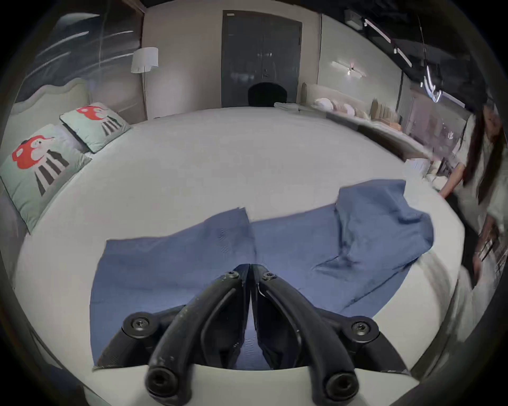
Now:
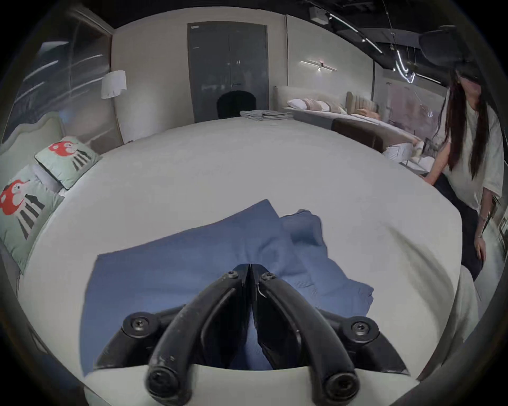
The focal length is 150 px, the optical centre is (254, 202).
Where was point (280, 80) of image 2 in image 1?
[310, 78]
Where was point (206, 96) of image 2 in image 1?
[236, 84]
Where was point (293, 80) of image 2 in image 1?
[323, 80]
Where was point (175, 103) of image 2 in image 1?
[204, 87]
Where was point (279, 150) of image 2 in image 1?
[325, 143]
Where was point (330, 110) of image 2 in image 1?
[355, 115]
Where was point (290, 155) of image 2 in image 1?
[336, 149]
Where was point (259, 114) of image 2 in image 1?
[295, 107]
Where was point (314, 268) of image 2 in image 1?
[374, 226]
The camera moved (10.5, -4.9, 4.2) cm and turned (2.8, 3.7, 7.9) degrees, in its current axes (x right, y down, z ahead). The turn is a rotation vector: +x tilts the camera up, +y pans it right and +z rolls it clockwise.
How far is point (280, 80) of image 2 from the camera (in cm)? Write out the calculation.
Match in image 1: (310, 78)
Lens distortion: too large to triangulate
Depth by eye ≈ 231.9 cm
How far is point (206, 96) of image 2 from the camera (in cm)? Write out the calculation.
Match in image 1: (236, 84)
Lens distortion: too large to triangulate
Depth by eye ≈ 209.1 cm
